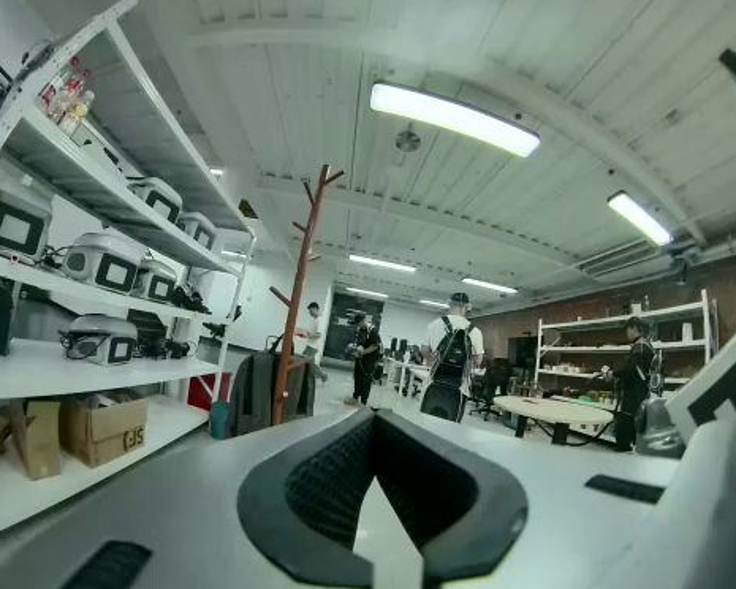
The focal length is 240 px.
Query: Quick one: depth of the backpack located at column 273, row 391? Roughly is fine.
Result: approximately 0.7 m
Query: Farther one, the spot at column 383, row 149 or the spot at column 470, row 263?
Result: the spot at column 470, row 263
Query: In this picture, how far from the camera is the spot at column 334, row 230? Roughly is fine.
Result: approximately 4.0 m
Query: Range to the spot at column 486, row 165? Roughly is fine.
Result: approximately 2.0 m
Query: I'm wondering how far the backpack located at column 273, row 391 is from the spot at column 284, row 219. Roughly is fine.
Result: approximately 3.7 m
Query: How far is the spot at column 239, row 342 from the spot at column 486, row 165? Roughly is fine.
Result: approximately 5.5 m
Query: Estimate how far from the lens the spot at column 239, row 342 is. Roughly is fine.
Result: approximately 5.0 m
Query: Does the spot at column 284, row 219 sit beyond the 9 m mark from the camera?
Result: no
